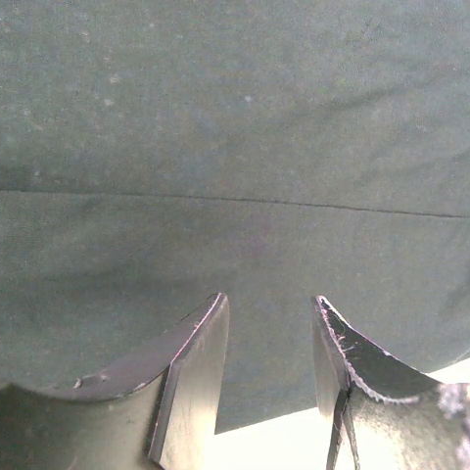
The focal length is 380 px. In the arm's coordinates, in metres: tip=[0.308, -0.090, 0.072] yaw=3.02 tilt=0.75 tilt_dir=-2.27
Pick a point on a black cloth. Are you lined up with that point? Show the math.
Black cloth: at (382, 157)
Spot straight below the gripper: (218, 259)
Gap right in the picture ≈ 0.108 m
Gap up in the picture ≈ 0.053 m
Picture right, in the arm's axes = (cos(yaw), sin(yaw)) = (cos(3.02), sin(3.02)) = (-0.993, 0.121)
Picture up, in the arm's axes = (-sin(yaw), cos(yaw)) = (-0.121, -0.993)
Move = gap right × picture right + gap up × picture up = 0.108 × (-0.993, 0.121) + 0.053 × (-0.121, -0.993) = (-0.114, -0.040) m
Goal = tip + move = (0.308, -0.090) + (-0.114, -0.040) = (0.194, -0.130) m
Distance to move = √((-0.114)² + (-0.040)²) = 0.121 m
Lined up (within 0.02 m)? 0.121 ≥ 0.02, so no
